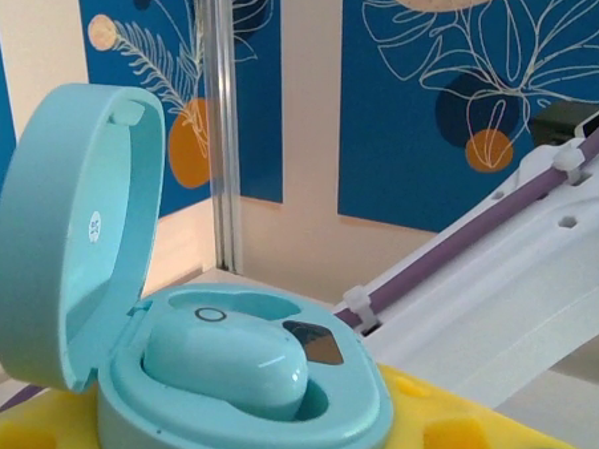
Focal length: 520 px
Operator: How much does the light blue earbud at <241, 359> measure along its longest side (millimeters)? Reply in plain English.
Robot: About 21 millimetres, I think.
